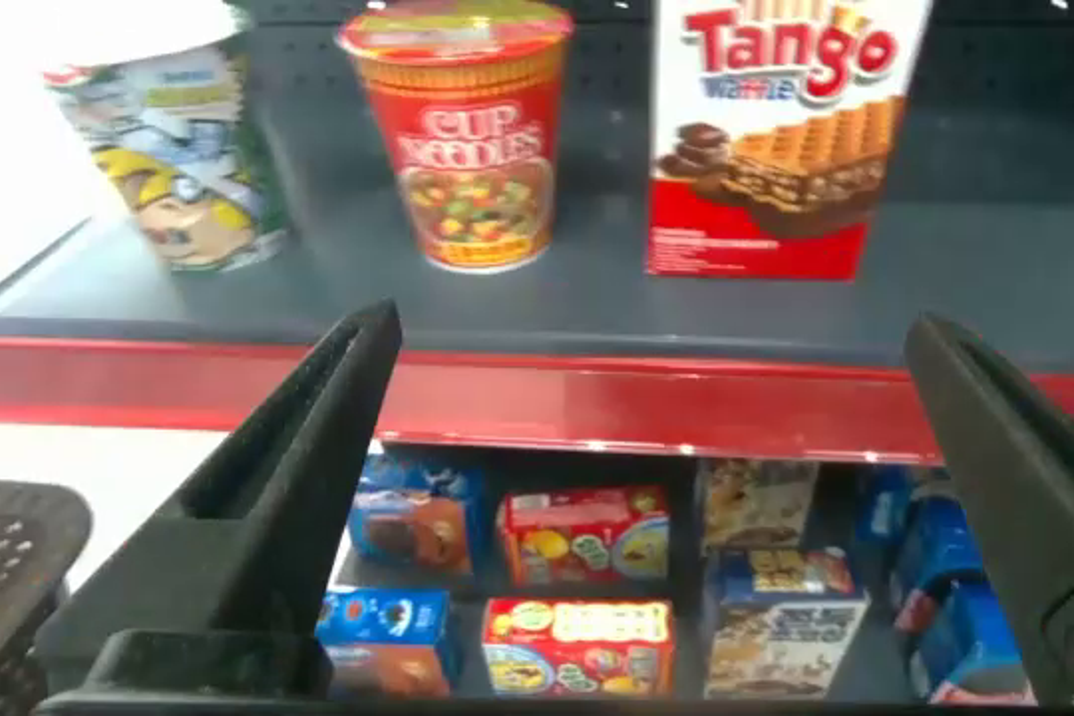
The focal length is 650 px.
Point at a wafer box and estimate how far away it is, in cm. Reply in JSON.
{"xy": [784, 130], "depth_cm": 26.0}
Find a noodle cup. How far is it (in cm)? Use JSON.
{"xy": [458, 130], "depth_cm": 25.9}
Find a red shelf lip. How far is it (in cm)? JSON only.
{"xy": [601, 388], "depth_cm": 26.9}
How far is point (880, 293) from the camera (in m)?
0.301
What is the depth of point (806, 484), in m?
0.618
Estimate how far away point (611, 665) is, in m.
0.518
